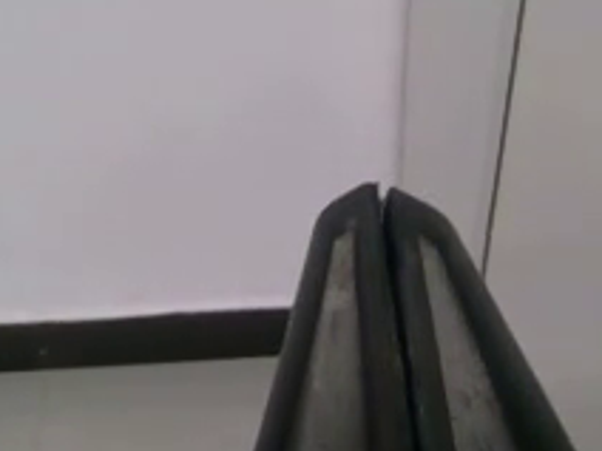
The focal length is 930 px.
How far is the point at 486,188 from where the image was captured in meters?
0.498

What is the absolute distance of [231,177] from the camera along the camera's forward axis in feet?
2.514

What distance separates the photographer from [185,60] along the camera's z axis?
700 mm

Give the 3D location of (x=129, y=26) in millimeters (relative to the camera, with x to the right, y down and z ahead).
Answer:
(-126, -146, 682)

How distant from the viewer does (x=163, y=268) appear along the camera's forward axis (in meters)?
0.815

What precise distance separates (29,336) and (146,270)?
0.417 feet

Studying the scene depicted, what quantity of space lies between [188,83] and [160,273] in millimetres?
190

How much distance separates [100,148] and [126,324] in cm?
18.4

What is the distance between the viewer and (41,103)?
71.1cm

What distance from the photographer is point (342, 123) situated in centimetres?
74.3

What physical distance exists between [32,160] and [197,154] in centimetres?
13.1

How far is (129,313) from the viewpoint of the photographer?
842mm

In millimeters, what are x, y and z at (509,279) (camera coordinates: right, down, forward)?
(122, 32, 542)

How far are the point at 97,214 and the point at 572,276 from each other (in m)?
0.404

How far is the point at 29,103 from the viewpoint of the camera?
71.0cm

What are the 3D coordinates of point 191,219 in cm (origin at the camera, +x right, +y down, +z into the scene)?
(-9.3, -0.5, 78.9)

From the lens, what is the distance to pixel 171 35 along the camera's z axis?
0.687 m

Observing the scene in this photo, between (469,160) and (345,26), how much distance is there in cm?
24.2
